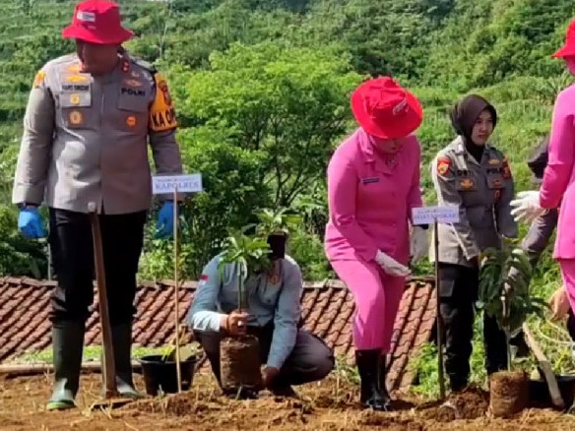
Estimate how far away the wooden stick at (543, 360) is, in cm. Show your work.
Opposite edges: (525, 322), (563, 409)
True size ~ 37.6 cm
Size in the image = sqrt((563 - 525)**2 + (409 - 322)**2) = 95 px
Focal length ~ 1060 px
Distance from the camera = focal length * true size / size in the image = 1060 * 37.6 / 95 = 419.5 cm
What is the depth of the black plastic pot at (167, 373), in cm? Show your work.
Opposite edges: (139, 363), (196, 363)
True size ~ 24.9 cm
Size in the image = 196 - 139 = 57 px
Distance from the camera = focal length * true size / size in the image = 1060 * 24.9 / 57 = 463.1 cm
